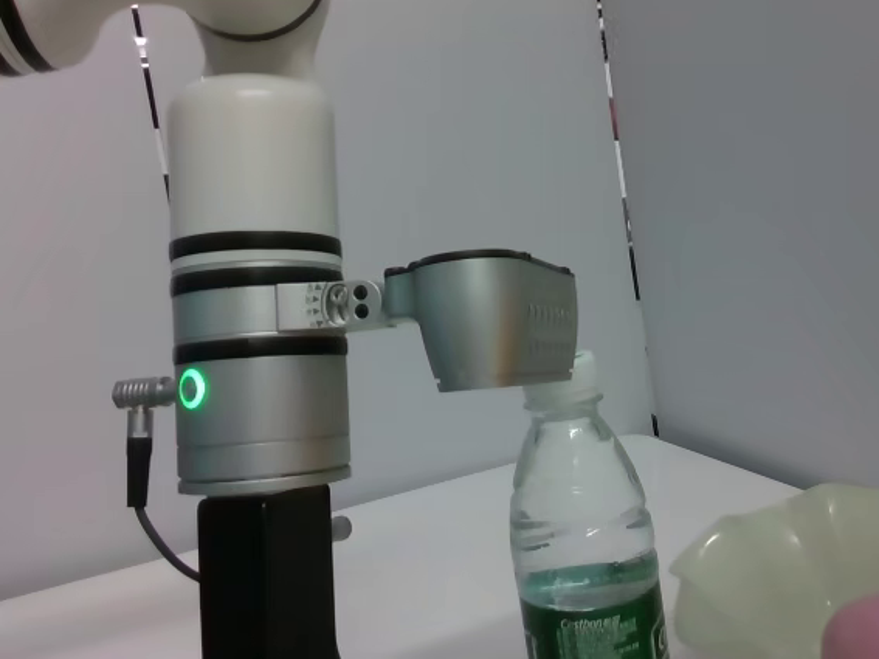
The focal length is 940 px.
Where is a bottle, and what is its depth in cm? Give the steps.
Location: (580, 520)
Endpoints: (511, 521), (644, 502)
Size in pixels = sqrt((644 - 511)**2 + (521 - 502)**2) = 134 px
True size ~ 5.5 cm
Distance from the camera = focal length * true size / size in pixels = 940 * 5.5 / 134 = 38.6 cm
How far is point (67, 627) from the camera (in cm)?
64.2
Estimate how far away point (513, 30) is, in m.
0.846
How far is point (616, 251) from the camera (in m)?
0.899
